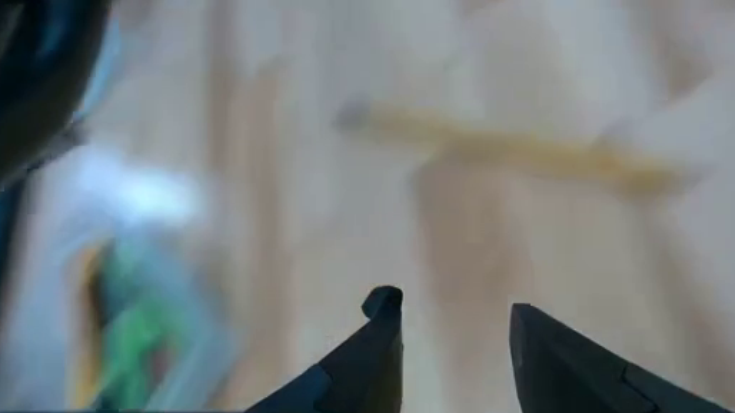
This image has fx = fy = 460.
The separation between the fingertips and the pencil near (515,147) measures 12.4 centimetres.
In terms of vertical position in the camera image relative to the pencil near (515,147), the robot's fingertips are further down.
